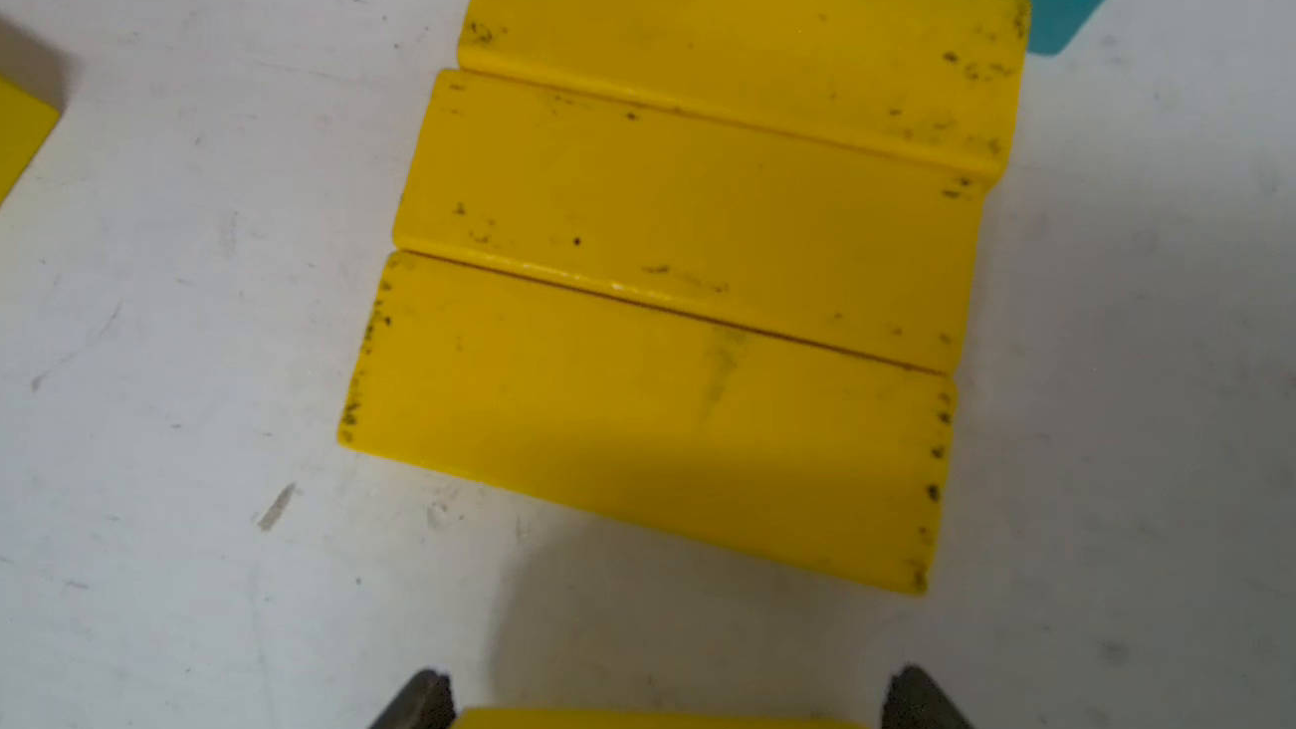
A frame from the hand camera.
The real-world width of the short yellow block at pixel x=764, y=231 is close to 29 mm.
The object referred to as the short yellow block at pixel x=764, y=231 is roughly 89 mm long.
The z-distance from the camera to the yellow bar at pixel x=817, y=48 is 107 mm.
